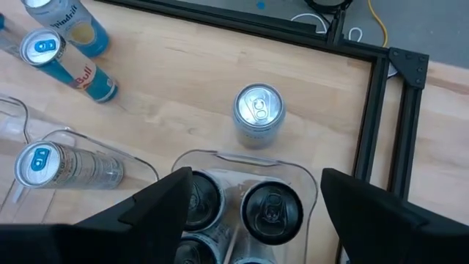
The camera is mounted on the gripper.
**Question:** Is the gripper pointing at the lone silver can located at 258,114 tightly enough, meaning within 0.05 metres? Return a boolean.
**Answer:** True

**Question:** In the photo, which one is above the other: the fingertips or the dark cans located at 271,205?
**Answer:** The fingertips.

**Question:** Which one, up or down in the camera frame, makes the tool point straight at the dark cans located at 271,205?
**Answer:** Down.

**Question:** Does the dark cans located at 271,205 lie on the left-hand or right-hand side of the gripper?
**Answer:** Right.

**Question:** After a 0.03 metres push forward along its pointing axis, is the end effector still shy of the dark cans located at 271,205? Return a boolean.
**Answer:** True

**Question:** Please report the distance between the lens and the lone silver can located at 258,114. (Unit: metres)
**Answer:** 0.273 metres.

